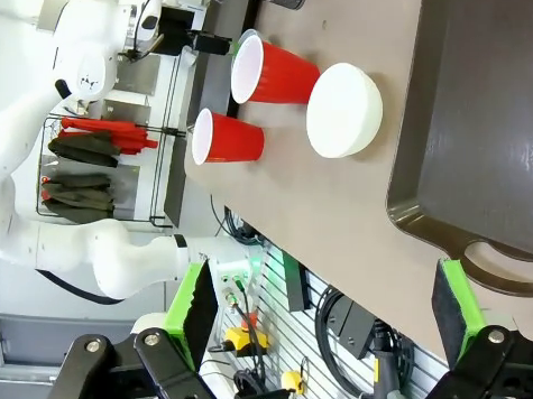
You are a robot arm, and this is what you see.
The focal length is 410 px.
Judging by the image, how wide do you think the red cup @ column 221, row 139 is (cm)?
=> Best guess: 7.7 cm.
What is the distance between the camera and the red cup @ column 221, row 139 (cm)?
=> It's 66.9 cm away.
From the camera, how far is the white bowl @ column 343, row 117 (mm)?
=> Roughly 452 mm from the viewpoint.
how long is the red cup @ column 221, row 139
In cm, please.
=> About 12.9 cm, I think.
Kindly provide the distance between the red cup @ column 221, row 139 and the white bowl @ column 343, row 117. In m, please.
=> About 0.287 m apart.
